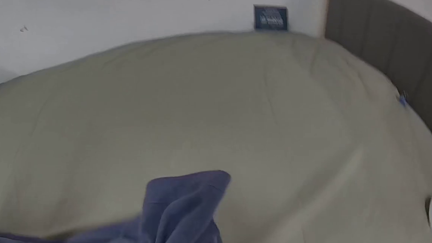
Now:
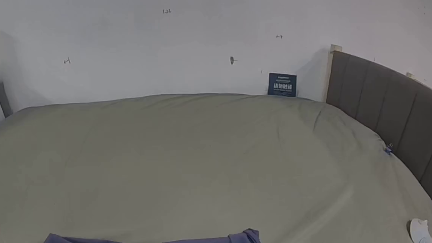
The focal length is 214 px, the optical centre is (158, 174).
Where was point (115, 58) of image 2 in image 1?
[72, 14]
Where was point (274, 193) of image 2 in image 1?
[257, 165]
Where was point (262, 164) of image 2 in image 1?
[243, 122]
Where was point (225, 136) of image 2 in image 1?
[197, 86]
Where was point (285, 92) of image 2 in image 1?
[274, 26]
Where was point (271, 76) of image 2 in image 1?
[257, 8]
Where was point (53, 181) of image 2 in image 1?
[7, 174]
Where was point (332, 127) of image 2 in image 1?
[333, 68]
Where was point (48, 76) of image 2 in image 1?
[8, 48]
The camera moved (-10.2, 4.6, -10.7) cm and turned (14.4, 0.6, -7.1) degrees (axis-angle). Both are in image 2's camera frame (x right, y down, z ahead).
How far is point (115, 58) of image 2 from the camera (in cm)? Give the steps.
Same point in image 1: (72, 14)
Lens distortion: too large to triangulate
Depth by eye: about 111.2 cm
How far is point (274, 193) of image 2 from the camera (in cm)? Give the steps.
Same point in image 1: (257, 165)
Lens distortion: too large to triangulate
Depth by eye: about 43.8 cm
